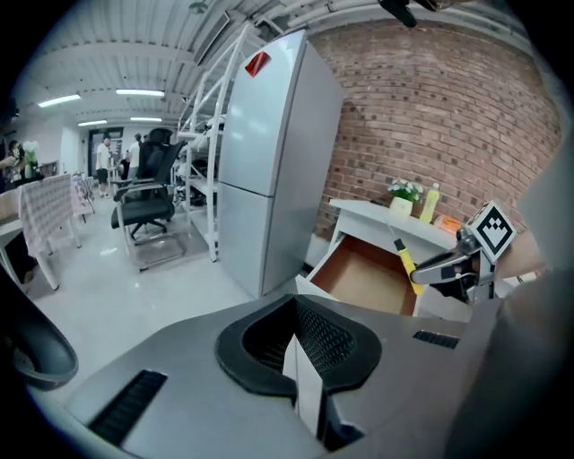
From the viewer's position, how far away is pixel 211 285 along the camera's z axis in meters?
0.848

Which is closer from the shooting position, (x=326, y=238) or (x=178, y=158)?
(x=326, y=238)

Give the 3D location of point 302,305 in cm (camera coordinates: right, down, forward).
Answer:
(0.9, 5.6, 9.1)

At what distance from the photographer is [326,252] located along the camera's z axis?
106.9 cm

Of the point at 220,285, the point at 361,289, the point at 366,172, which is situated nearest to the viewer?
the point at 361,289

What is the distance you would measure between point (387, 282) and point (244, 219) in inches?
27.36

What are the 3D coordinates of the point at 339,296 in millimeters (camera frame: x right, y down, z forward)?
(157, 219, 396)

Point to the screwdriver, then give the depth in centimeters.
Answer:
[403,256], 20.7 centimeters

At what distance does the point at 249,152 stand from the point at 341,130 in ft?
2.348

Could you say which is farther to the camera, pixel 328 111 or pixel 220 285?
pixel 220 285

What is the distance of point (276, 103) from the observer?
434 millimetres

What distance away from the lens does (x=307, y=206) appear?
85.3cm

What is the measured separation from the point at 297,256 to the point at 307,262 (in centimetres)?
19.2

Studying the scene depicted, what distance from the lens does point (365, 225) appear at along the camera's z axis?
36.4 centimetres

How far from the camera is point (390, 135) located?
64.4 centimetres

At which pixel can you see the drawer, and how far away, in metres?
(364, 276), 0.436 metres

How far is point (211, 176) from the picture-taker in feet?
2.707

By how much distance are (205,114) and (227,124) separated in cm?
116.2

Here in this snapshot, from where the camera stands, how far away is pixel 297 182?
0.681m
